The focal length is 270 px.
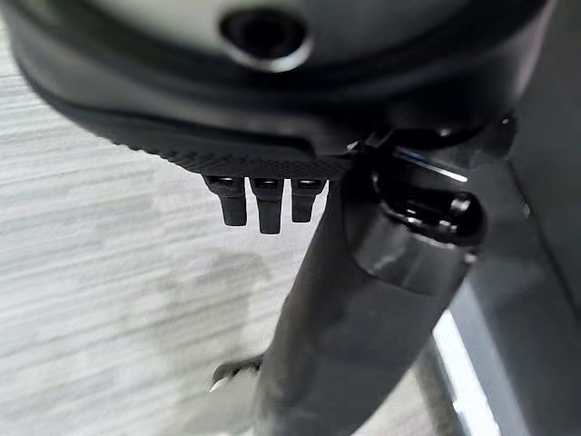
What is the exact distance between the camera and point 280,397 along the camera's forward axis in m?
0.089

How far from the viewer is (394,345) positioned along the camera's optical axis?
6.5cm

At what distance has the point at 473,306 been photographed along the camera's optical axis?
52.1 centimetres

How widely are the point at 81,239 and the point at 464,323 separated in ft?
2.546

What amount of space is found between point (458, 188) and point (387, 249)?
0.025 meters

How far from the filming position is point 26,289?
52.6 centimetres

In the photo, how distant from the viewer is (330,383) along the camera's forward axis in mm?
75

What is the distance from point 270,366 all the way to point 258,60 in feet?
0.298

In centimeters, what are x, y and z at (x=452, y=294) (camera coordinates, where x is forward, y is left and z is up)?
(6.0, -3.3, -1.5)

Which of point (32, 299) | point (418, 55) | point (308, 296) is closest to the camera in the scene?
point (418, 55)

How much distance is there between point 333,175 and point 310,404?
0.068 m

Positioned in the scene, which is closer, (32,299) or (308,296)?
(308,296)

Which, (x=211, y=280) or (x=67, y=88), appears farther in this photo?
(x=211, y=280)

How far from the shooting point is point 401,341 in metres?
0.065

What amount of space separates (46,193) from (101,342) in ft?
1.113

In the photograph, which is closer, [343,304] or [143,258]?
[343,304]

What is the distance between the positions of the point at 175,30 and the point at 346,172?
44 millimetres

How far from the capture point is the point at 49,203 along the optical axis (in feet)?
1.906

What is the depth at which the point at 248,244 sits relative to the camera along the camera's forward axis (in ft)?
2.065

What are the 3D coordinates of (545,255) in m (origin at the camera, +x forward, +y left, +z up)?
(0.585, -0.516, -0.059)

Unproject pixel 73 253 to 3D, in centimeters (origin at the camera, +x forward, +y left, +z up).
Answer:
(56.1, 46.9, -5.2)

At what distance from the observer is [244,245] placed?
24.72 inches

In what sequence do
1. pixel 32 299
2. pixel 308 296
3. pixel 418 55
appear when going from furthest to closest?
pixel 32 299
pixel 308 296
pixel 418 55
